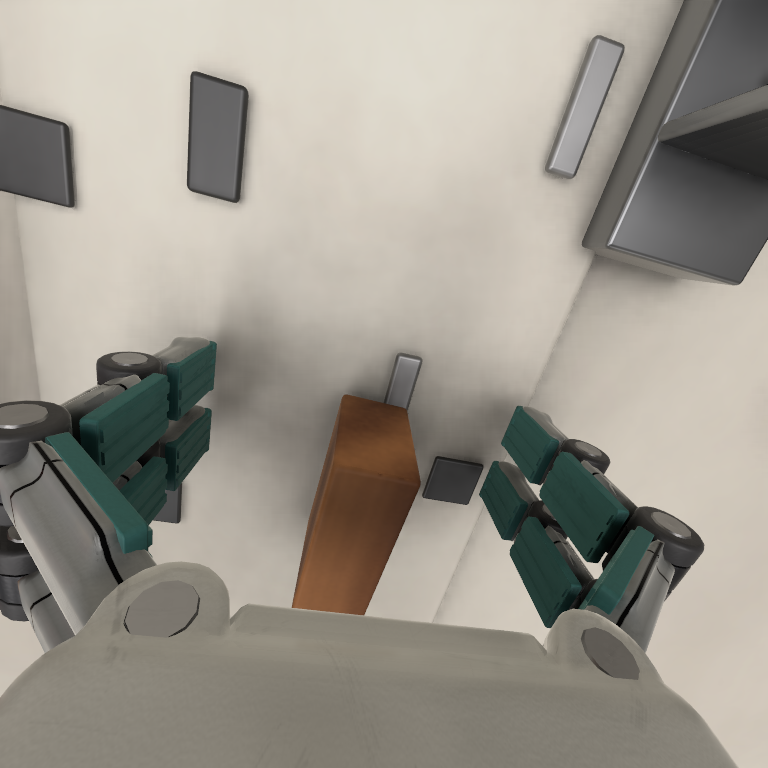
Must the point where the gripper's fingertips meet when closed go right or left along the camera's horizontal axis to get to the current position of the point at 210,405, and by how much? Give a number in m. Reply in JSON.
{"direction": "left", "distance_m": 0.070}

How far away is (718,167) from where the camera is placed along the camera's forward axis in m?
0.119

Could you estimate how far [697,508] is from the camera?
0.218 m

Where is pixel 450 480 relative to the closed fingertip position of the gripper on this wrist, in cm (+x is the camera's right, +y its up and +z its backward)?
(4.2, -3.1, -3.2)

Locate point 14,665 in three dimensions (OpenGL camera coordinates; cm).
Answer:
(-24.8, -18.9, -23.7)

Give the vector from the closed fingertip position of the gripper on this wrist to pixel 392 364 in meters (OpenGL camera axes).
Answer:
(0.012, 0.026, -0.009)

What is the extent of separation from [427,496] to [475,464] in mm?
30

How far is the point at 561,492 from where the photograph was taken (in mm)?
112

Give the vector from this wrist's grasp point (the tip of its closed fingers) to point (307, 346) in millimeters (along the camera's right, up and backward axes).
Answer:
(-24, 34, -4)

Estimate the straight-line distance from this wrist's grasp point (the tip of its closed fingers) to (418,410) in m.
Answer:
0.032

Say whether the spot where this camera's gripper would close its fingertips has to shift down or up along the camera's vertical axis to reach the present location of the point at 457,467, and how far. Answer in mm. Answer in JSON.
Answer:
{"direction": "down", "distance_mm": 24}

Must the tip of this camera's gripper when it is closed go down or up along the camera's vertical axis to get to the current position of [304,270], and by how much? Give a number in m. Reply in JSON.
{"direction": "up", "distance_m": 0.063}

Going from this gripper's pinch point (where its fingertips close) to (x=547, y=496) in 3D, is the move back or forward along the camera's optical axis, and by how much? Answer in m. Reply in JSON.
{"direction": "back", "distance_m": 0.030}

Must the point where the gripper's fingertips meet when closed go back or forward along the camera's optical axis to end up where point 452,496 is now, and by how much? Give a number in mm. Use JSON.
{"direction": "forward", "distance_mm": 36}

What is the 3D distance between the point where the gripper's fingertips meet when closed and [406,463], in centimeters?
3.2

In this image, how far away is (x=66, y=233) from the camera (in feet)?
0.426

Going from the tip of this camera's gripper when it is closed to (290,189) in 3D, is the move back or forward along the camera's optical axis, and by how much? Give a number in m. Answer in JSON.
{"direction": "back", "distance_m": 0.019}

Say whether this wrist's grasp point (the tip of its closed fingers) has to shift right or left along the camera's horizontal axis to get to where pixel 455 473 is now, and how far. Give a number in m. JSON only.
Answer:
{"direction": "right", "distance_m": 0.045}

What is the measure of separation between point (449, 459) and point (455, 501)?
0.026 metres

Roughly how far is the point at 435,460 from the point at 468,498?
0.030 metres
